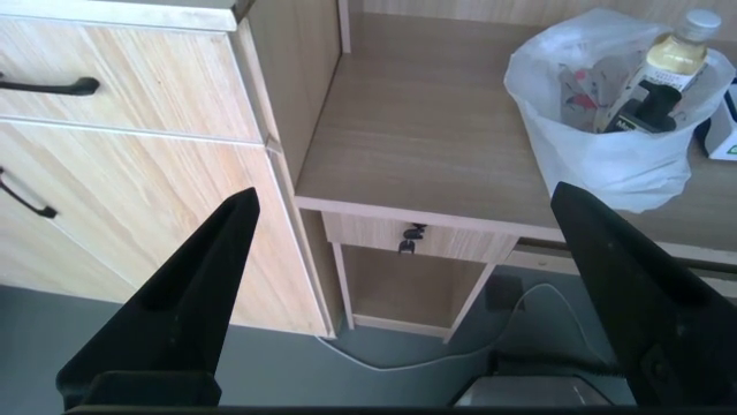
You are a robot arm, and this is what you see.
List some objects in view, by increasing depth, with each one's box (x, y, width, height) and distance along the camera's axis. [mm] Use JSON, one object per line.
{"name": "white plastic bag", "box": [504, 9, 231, 204], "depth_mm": 445}
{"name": "black bottle", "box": [605, 81, 77, 53], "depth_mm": 447}
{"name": "clear plastic bottle", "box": [597, 9, 124, 124], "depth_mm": 463}
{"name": "light wooden cabinet", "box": [0, 122, 322, 210], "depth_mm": 566}
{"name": "light wooden cabinet", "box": [0, 193, 135, 109], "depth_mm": 837}

